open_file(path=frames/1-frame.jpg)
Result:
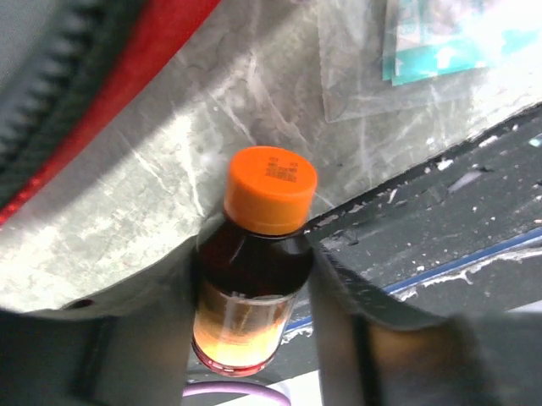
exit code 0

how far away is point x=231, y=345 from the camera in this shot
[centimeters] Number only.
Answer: 13.1
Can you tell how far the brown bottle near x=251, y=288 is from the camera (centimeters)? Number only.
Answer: 11.4
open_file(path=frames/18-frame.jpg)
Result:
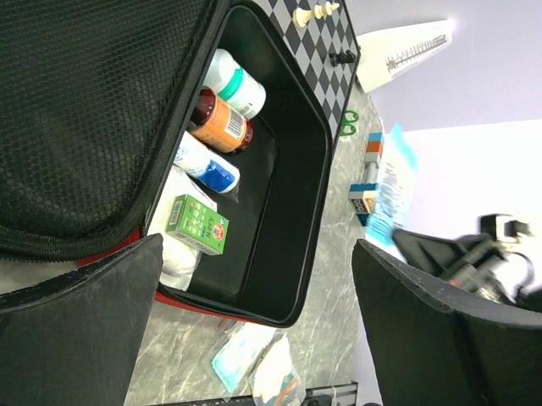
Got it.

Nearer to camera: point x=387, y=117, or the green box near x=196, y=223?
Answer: green box near x=196, y=223
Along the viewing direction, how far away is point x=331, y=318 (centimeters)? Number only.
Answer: 66.4
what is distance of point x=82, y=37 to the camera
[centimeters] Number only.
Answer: 17.1
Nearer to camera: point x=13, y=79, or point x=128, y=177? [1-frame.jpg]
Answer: point x=13, y=79
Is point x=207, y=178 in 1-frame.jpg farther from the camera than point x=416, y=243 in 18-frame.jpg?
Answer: no
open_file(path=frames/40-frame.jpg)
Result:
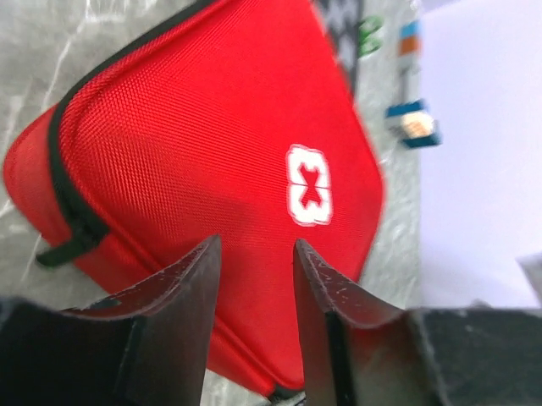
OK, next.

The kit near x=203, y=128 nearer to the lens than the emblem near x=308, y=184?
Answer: yes
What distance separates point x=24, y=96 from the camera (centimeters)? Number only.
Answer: 19.3
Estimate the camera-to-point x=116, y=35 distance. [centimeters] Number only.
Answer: 23.4
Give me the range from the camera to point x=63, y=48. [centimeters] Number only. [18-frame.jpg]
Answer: 16.4
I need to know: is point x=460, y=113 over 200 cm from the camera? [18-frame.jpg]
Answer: no
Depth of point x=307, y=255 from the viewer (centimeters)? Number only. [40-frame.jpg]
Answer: 11.7
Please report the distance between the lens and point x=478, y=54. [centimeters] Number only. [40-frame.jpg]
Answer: 71.4
